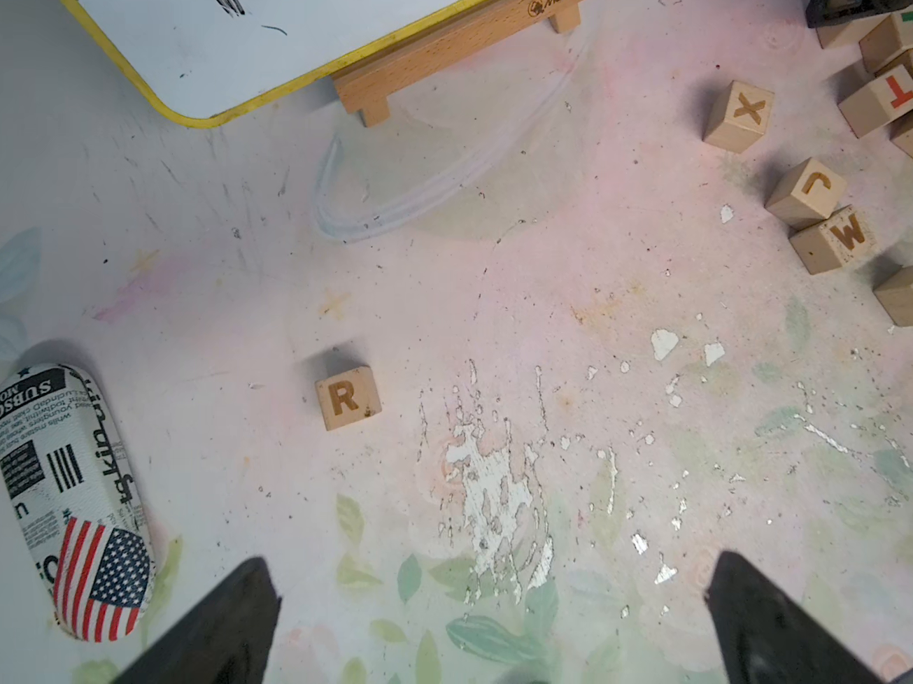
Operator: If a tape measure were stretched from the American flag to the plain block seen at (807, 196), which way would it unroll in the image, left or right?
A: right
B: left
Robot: A
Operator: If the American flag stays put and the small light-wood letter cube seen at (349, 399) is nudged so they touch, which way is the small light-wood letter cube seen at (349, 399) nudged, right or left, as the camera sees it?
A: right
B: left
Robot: B
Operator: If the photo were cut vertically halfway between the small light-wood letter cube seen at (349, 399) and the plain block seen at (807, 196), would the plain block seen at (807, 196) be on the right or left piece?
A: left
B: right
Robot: B
